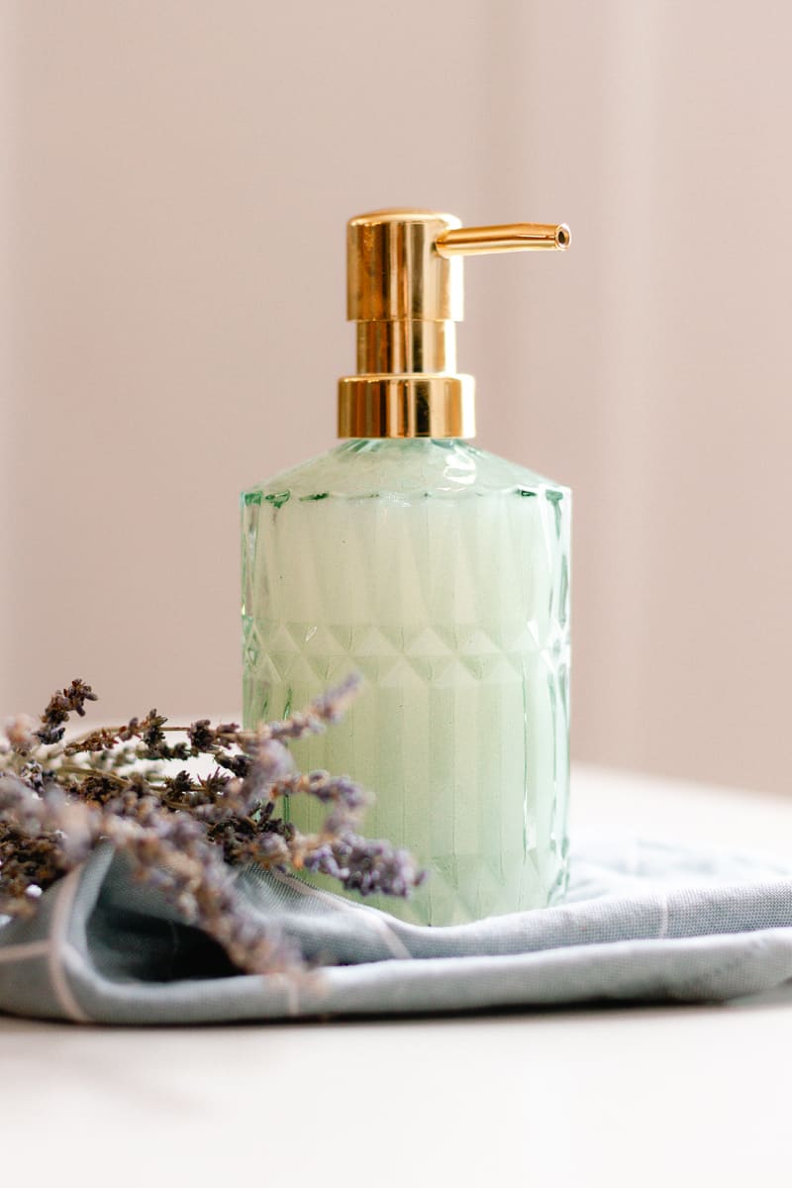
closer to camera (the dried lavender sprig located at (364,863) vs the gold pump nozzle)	the dried lavender sprig
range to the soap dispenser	55.9 centimetres
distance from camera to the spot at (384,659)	55.7 centimetres
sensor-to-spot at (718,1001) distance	51.3 centimetres
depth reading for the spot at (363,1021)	49.7 centimetres
